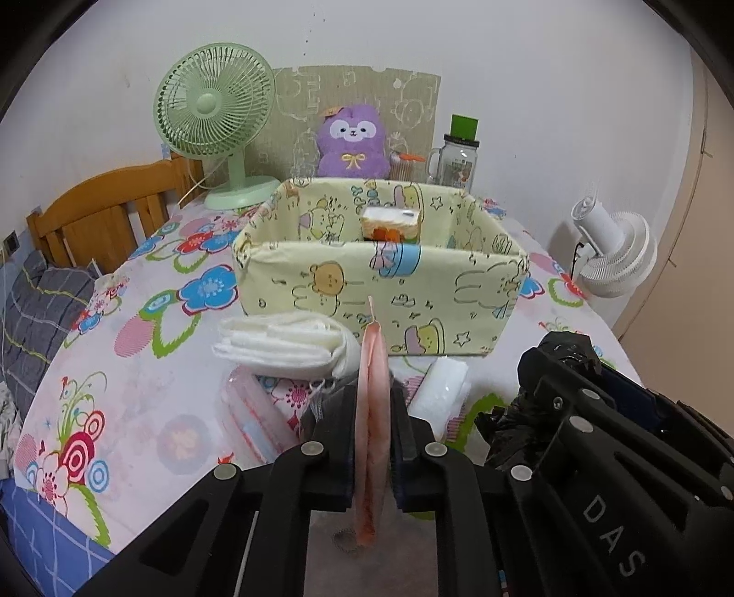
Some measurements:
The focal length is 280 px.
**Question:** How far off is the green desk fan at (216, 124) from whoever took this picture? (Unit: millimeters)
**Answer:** 313 mm

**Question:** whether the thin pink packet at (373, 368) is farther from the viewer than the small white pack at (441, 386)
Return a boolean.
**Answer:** False

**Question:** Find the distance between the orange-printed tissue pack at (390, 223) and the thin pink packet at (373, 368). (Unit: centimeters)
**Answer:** 18.2 cm

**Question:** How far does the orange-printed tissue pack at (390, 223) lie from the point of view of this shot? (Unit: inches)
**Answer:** 9.5 in

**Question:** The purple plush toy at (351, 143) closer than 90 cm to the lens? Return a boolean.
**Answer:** True

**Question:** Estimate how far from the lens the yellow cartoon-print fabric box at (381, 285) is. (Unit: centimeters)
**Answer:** 16.9 cm

